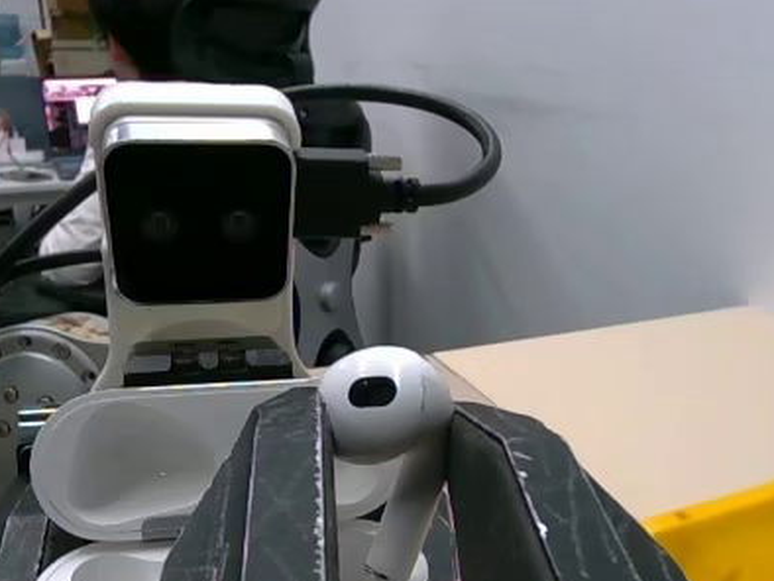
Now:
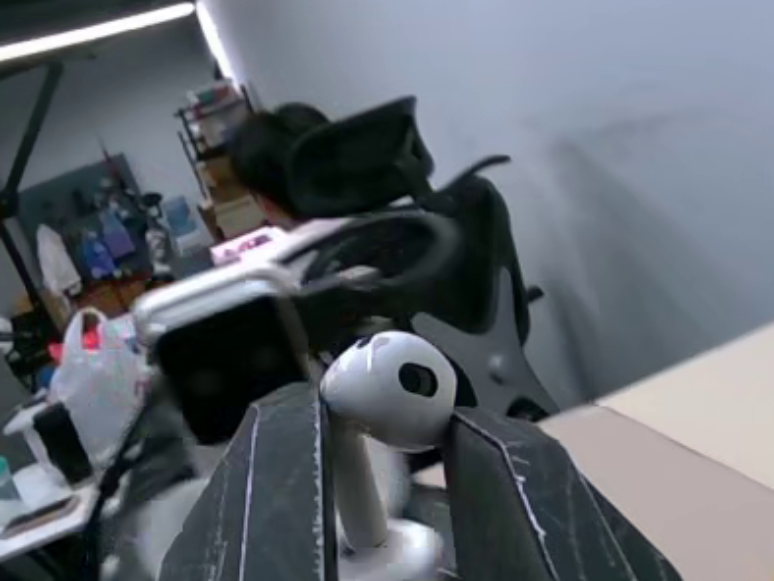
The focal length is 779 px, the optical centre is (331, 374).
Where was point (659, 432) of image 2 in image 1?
[486, 395]
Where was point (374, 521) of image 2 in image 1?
moved
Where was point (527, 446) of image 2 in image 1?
on the gripper
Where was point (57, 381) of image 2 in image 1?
out of view
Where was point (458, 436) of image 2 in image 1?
on the gripper
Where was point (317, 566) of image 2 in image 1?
on the gripper
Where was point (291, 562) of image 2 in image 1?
on the gripper
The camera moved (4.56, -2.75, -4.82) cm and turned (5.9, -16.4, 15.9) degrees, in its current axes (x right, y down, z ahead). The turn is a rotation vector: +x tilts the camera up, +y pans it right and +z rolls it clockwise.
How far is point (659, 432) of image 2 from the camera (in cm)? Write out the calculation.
In image 1: (486, 395)
Lens distortion: small
Without the rotation = (486, 395) rotated by (-5.9, 16.4, -15.9) degrees = (750, 400)
Disparity in x = 750 - 659 = 91 px
Pixels from centre = 750 - 331 = 419 px
Depth = (focal length * move right - pixels from centre * move ahead) / disparity = (779 * 4.56 - 419 * (-4.82)) / 91 = (3552.24 - (-2019.58)) / 91 = 5571.82 / 91 = 61.2 cm
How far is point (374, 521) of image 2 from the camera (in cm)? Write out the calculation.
In image 1: it moved, so can't triangulate
Depth by eye ~ 12.1 cm
